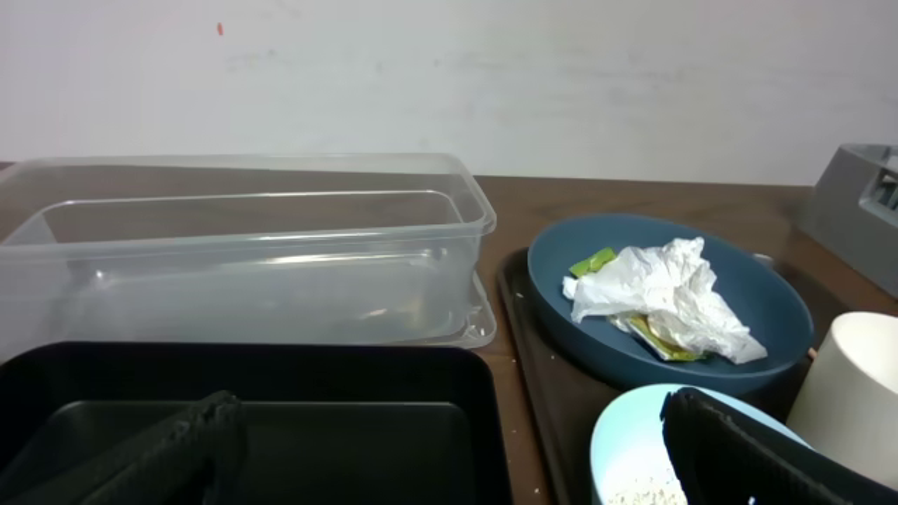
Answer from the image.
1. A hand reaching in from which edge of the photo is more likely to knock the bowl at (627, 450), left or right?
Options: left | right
right
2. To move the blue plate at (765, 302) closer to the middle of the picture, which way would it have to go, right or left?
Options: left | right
left
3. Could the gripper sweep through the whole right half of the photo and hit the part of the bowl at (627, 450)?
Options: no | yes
yes
